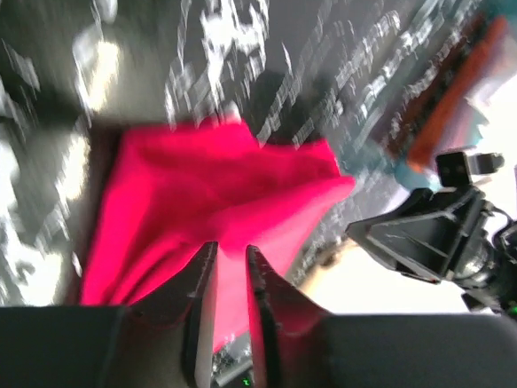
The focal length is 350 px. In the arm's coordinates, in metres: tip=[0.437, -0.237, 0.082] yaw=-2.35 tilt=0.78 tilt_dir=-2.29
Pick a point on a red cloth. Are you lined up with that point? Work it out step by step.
Red cloth: at (208, 179)
Going straight down, the gripper lands at: (154, 183)
Error right in the image ≈ 0.034 m
Error up in the image ≈ -0.019 m
Image right, in the arm's axes = (cos(yaw), sin(yaw)) = (cos(-2.35), sin(-2.35)) = (-0.703, -0.711)
Image up, in the arm's axes = (-sin(yaw), cos(yaw)) = (0.711, -0.703)
Move = error right × image right + error up × image up = 0.034 × (-0.703, -0.711) + (-0.019) × (0.711, -0.703) = (-0.037, -0.011) m
Goal = tip + move = (0.437, -0.237) + (-0.037, -0.011) = (0.400, -0.248) m
Distance to move = √((-0.037)² + (-0.011)²) = 0.039 m
Lined up (within 0.02 m)? 0.039 ≥ 0.02, so no
